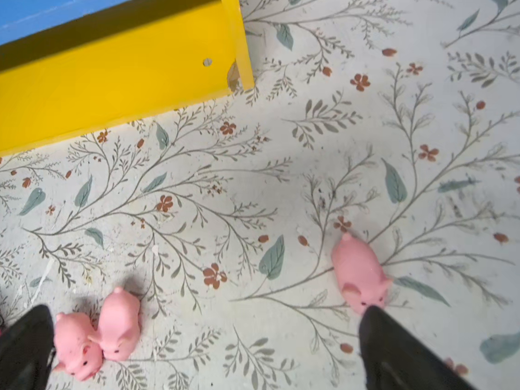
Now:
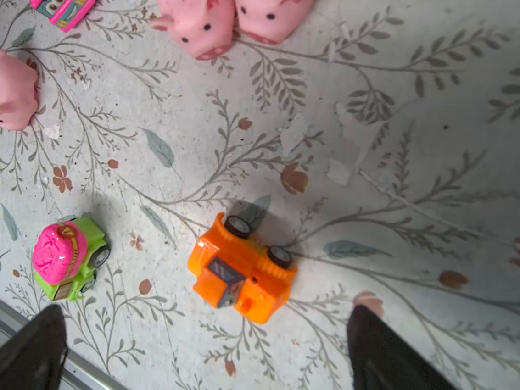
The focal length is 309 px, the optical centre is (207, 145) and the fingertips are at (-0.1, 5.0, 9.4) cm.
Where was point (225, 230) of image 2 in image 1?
out of view
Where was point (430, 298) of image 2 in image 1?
out of view
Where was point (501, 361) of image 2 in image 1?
out of view
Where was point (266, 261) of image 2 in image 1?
out of view
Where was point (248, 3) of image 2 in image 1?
[104, 347]
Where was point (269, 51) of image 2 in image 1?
[124, 361]
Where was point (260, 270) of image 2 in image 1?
out of view
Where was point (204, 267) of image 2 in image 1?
out of view
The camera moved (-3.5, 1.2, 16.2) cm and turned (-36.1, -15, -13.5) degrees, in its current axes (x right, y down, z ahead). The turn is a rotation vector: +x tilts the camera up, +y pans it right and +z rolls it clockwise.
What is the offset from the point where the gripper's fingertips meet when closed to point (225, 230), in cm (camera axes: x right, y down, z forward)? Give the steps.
Match in image 1: out of view, so can't triangulate
Depth ≈ 13.8 cm
Right of the camera ≈ 0.8 cm
Down from the camera ≈ 3.6 cm
Offset = (right, down, depth) - fingertips = (0.8, 3.6, 13.8) - (-0.1, 5.0, 9.4) = (0.9, -1.4, 4.4) cm
Would closing now pinch that exact spot? no
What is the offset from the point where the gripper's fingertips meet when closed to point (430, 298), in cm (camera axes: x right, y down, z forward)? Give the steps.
Match in image 1: out of view, so can't triangulate
Depth ≈ 11.8 cm
Right of the camera ≈ 8.6 cm
Down from the camera ≈ 5.5 cm
Offset = (right, down, depth) - fingertips = (8.6, 5.5, 11.8) - (-0.1, 5.0, 9.4) = (8.7, 0.5, 2.4) cm
Would closing now pinch that exact spot? no
